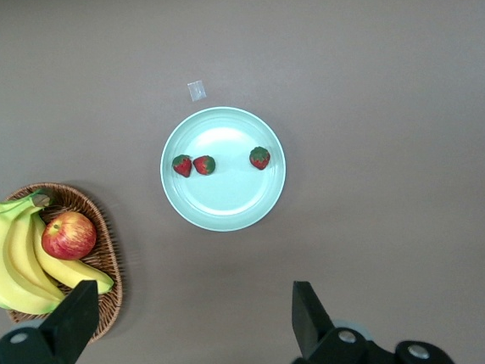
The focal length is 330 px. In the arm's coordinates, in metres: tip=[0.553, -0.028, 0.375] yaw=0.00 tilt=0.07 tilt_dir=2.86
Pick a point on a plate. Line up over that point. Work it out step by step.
Plate: at (223, 204)
Going straight down, the gripper lands at: (225, 185)
Error right in the image ≈ -0.005 m
Error up in the image ≈ -0.029 m
Image right, in the arm's axes = (cos(yaw), sin(yaw)) = (cos(0.00), sin(0.00)) = (1.000, 0.000)
Image up, in the arm's axes = (-sin(yaw), cos(yaw)) = (0.000, 1.000)
Move = error right × image right + error up × image up = -0.005 × (1.000, 0.000) + (-0.029) × (0.000, 1.000) = (-0.005, -0.029) m
New position = tip + move = (0.553, -0.028) + (-0.005, -0.029) = (0.548, -0.057) m
Distance to move = √((-0.005)² + (-0.029)²) = 0.029 m
Already lined up (within 0.02 m)? 0.029 ≥ 0.02, so no
